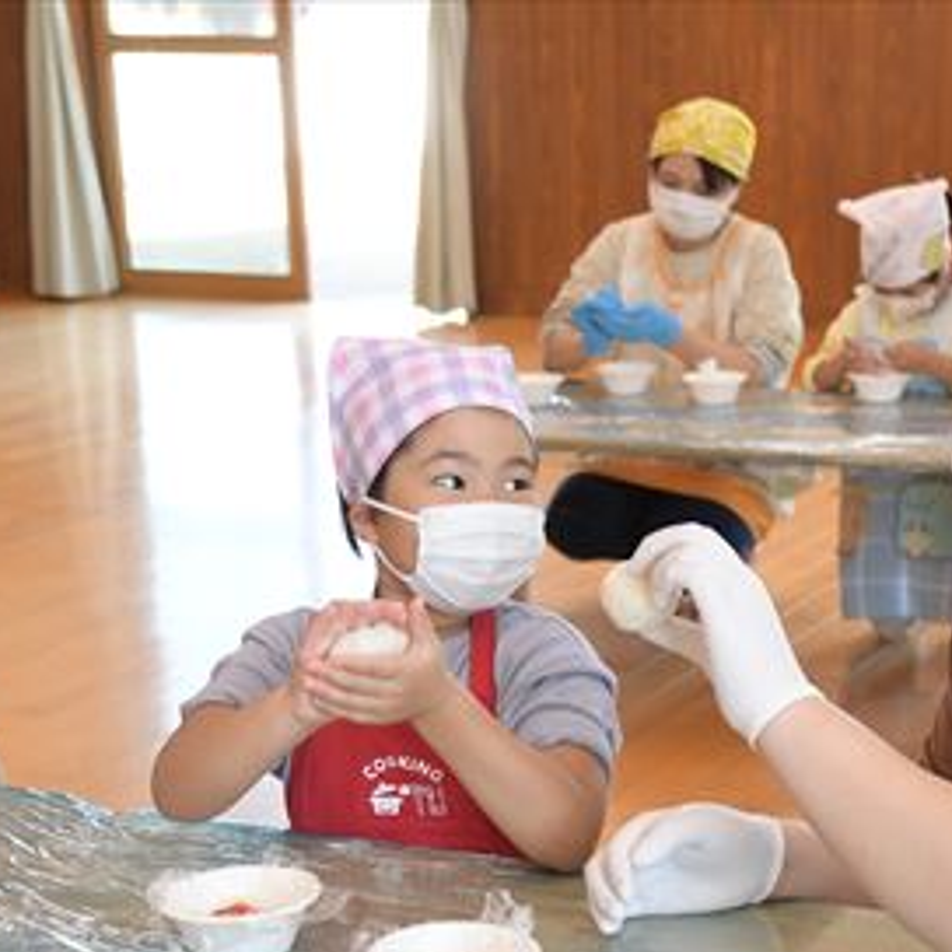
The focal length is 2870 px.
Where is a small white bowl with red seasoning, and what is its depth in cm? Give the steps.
Position in the image: (239, 911)
Endpoints: (159, 911), (313, 904)
Size in the image = sqrt((313 - 159)**2 + (911 - 904)**2) = 154 px
Actual size ~ 11.3 cm
Distance from the camera = focal length * actual size / size in the image = 2870 * 11.3 / 154 = 210.6 cm
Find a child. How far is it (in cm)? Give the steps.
Position in the image: (460, 621)
Endpoints: (397, 838), (453, 348)
Size in the image = sqrt((453 - 397)**2 + (838 - 348)**2) = 493 px
Actual size ~ 42.2 cm
Distance from the camera = focal length * actual size / size in the image = 2870 * 42.2 / 493 = 245.7 cm
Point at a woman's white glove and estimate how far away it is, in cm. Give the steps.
Position in the image: (722, 624)
Endpoints: (659, 530), (778, 712)
Size in the image = sqrt((778 - 659)**2 + (712 - 530)**2) = 217 px
Actual size ~ 15.2 cm
Distance from the camera = focal length * actual size / size in the image = 2870 * 15.2 / 217 = 201.0 cm
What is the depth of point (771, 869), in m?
2.162
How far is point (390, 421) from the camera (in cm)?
245.7
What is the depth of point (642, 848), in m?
2.113
